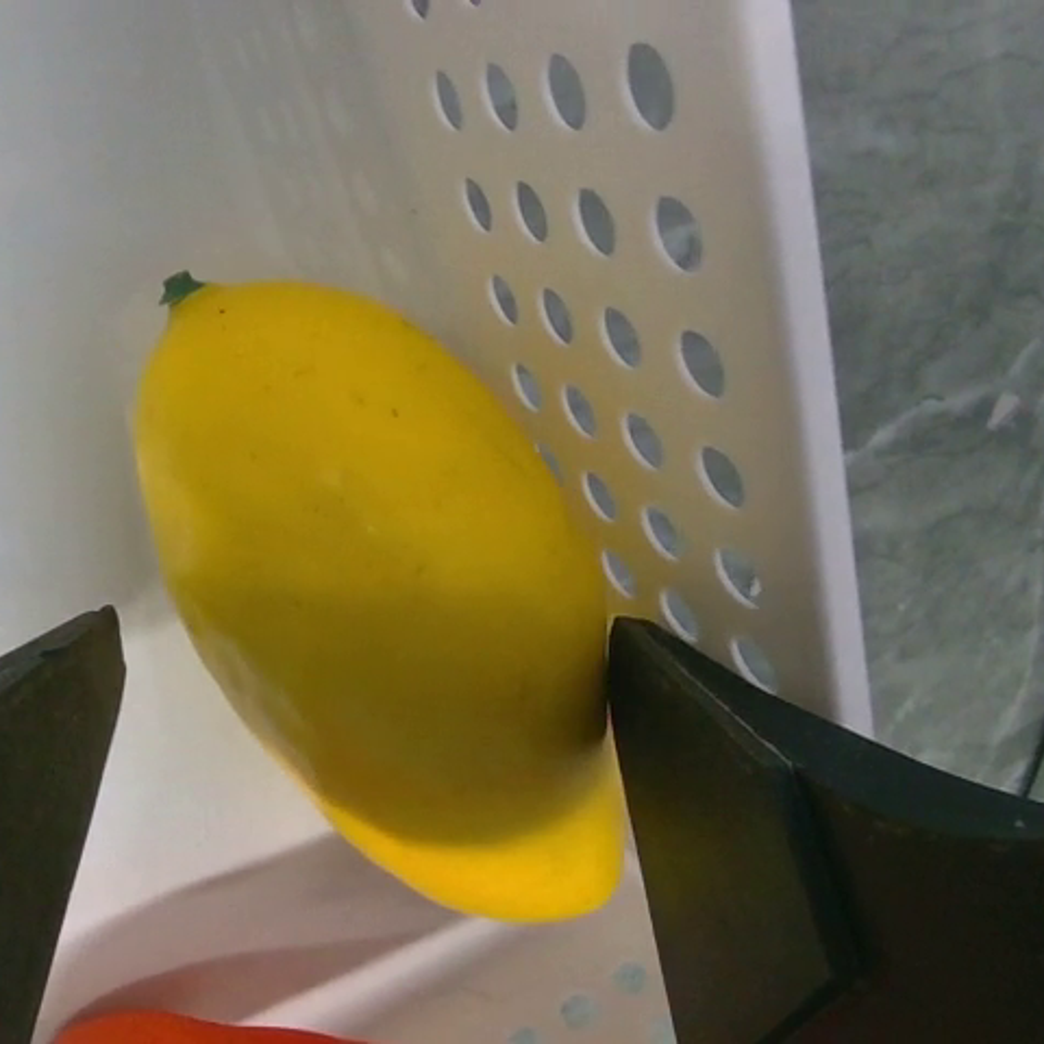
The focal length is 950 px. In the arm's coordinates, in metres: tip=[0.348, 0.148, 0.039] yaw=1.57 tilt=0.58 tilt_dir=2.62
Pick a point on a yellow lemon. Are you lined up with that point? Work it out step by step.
Yellow lemon: at (388, 588)
Where the gripper would land: (365, 636)
Error right in the picture: about -0.004 m
Error up in the picture: about 0.022 m
Picture right, in the arm's axes = (cos(yaw), sin(yaw)) = (cos(1.57), sin(1.57)) = (0.001, 1.000)
Picture up, in the arm's axes = (-sin(yaw), cos(yaw)) = (-1.000, 0.001)
Move = error right * picture right + error up * picture up = -0.004 * (0.001, 1.000) + 0.022 * (-1.000, 0.001) = (-0.022, -0.004) m
New position = tip + move = (0.348, 0.148) + (-0.022, -0.004) = (0.326, 0.144) m
Distance to move = sqrt((-0.022)^2 + (-0.004)^2) = 0.022 m
Lined up (within 0.02 m)? 0.022 >= 0.02, so no
